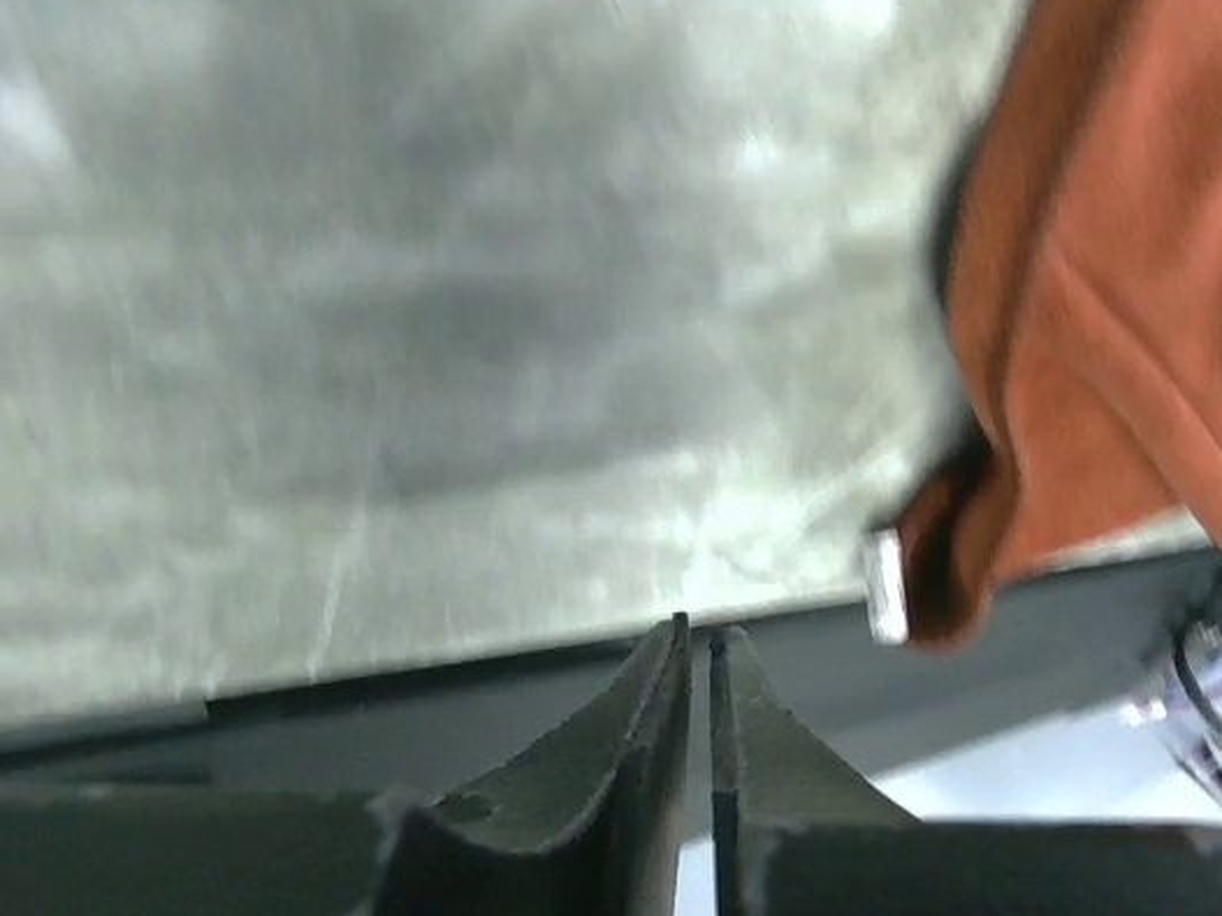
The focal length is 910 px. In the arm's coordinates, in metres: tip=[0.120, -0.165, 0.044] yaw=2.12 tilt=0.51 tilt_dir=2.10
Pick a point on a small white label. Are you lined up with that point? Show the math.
Small white label: pixel (884, 580)
Where the gripper would land: (598, 476)
Error right in the image ≈ 0.070 m
Error up in the image ≈ -0.069 m
Image right, in the arm's axes = (cos(yaw), sin(yaw)) = (cos(2.12), sin(2.12)) = (-0.522, 0.853)
Image up, in the arm's axes = (-sin(yaw), cos(yaw)) = (-0.853, -0.522)
Move = error right × image right + error up × image up = 0.070 × (-0.522, 0.853) + (-0.069) × (-0.853, -0.522) = (0.022, 0.096) m
New position = tip + move = (0.120, -0.165) + (0.022, 0.096) = (0.142, -0.069) m
Distance to move = √(0.022² + 0.096²) = 0.098 m
Lined up (within 0.02 m)? 0.098 ≥ 0.02, so no
